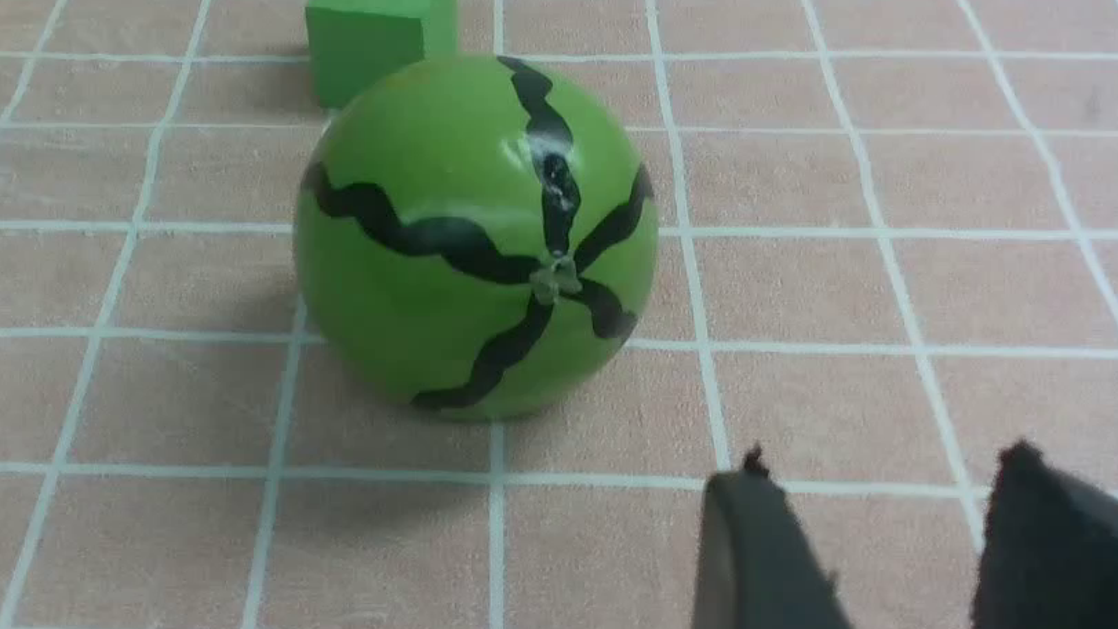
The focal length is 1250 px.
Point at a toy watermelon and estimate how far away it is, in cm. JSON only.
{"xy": [476, 239], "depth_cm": 23.5}
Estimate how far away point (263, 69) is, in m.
0.392
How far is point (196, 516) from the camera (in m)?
0.270
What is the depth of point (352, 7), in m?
0.349
